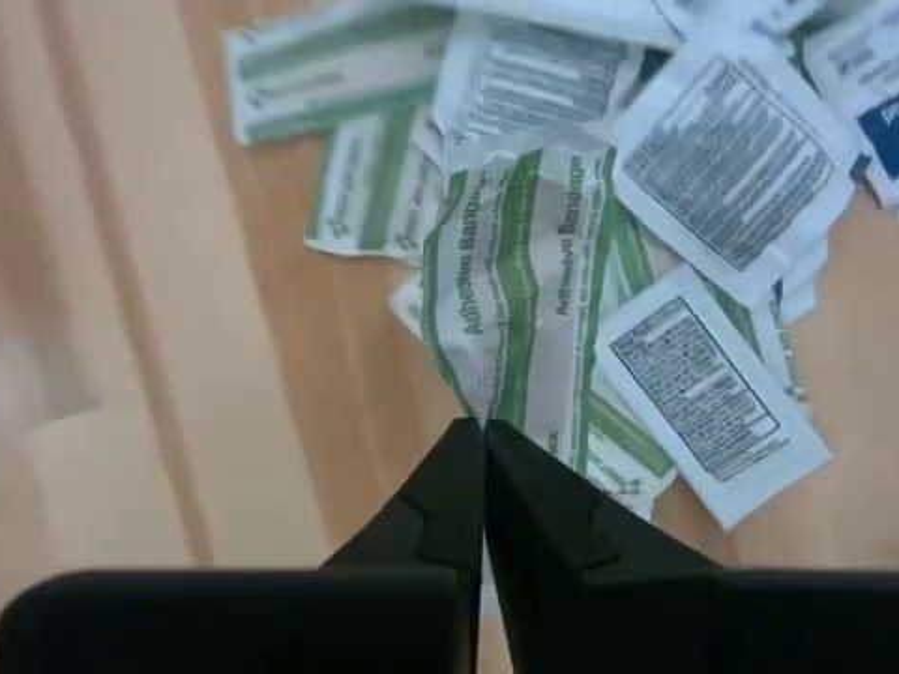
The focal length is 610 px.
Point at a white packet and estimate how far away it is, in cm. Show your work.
Position in the image: (688, 375)
Edges: (633, 301), (777, 491)
Size in pixels = √((777 - 633)² + (491 - 301)²) = 238 px
Real size ≈ 6.2 cm
Depth = focal length · real size / size in pixels = 610 · 6.2 / 238 = 15.9 cm
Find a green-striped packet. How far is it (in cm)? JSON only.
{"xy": [334, 64], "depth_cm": 16.6}
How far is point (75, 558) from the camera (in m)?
0.190
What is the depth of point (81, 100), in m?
0.181
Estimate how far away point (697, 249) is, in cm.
14.8
